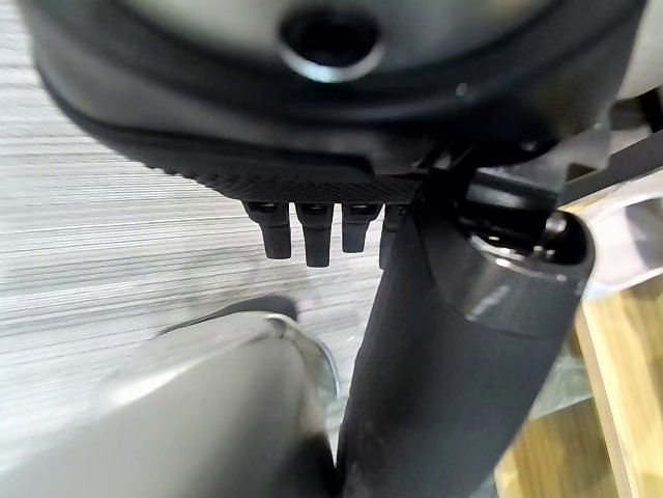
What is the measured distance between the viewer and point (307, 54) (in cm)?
4.4

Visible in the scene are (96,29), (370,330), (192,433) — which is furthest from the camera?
(192,433)

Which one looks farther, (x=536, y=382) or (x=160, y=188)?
(x=160, y=188)

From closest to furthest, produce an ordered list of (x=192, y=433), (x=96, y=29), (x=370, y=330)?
1. (x=96, y=29)
2. (x=370, y=330)
3. (x=192, y=433)

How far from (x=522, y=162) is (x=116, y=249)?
1.799 ft

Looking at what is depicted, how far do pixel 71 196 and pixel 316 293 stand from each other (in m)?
0.378

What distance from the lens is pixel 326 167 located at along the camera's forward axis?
0.201 feet

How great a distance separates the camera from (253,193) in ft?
0.264

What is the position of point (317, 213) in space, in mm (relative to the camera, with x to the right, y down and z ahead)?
(-11, -18, 117)

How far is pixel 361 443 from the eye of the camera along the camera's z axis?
73mm

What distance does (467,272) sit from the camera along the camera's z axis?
0.051 metres

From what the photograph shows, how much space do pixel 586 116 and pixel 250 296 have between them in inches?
19.53

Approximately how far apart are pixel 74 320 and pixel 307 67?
0.575m

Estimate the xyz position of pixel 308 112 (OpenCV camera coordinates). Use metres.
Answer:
(-0.006, -0.023, 0.049)

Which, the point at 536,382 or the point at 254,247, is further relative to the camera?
the point at 254,247

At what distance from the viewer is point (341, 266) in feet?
1.735

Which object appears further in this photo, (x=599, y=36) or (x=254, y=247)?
(x=254, y=247)

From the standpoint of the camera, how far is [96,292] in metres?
0.458

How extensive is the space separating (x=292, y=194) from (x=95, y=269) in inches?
20.23

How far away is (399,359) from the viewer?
0.061 m

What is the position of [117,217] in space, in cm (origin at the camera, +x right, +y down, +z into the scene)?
(-33.5, -6.4, 46.0)

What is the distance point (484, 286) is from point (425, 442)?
3.5 centimetres

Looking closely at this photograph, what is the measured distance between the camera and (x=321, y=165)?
6.0 cm
